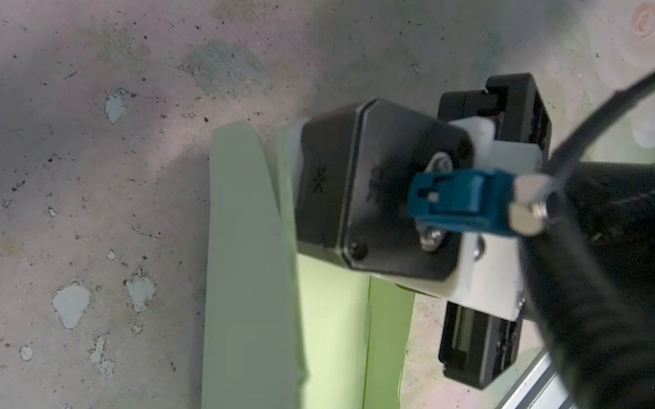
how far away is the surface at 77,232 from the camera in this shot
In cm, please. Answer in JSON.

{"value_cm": 20.4}

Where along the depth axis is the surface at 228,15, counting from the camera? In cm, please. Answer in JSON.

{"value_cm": 23.0}

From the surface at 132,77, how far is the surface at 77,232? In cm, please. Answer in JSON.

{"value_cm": 8.3}

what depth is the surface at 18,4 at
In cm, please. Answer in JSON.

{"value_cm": 19.3}

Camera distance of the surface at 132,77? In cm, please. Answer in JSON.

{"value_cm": 21.2}

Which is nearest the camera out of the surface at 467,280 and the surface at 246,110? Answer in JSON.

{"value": "surface at 467,280"}

